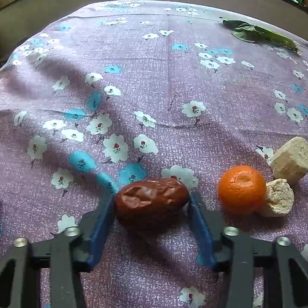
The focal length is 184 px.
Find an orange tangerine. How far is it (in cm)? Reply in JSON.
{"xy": [242, 189], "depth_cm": 10.5}
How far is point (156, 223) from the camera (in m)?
0.103
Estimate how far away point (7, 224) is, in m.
0.110
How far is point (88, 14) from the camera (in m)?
0.362
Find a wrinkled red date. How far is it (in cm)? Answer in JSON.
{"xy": [151, 200], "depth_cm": 9.9}
